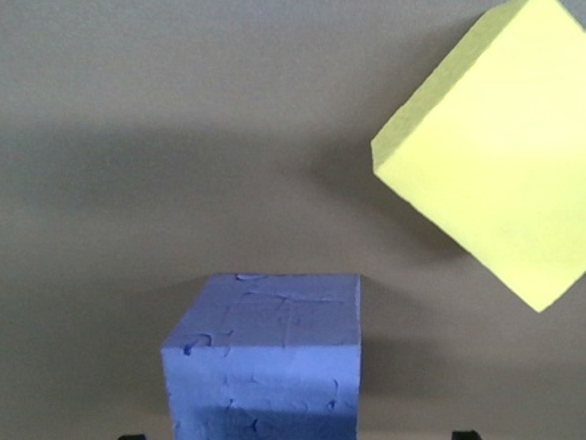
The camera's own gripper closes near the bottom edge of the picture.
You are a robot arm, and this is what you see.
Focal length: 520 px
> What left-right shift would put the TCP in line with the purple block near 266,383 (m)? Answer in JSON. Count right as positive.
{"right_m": -0.01}
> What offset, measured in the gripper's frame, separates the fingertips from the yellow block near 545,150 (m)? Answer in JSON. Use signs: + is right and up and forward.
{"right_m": 0.06, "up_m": 0.09, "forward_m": -0.02}
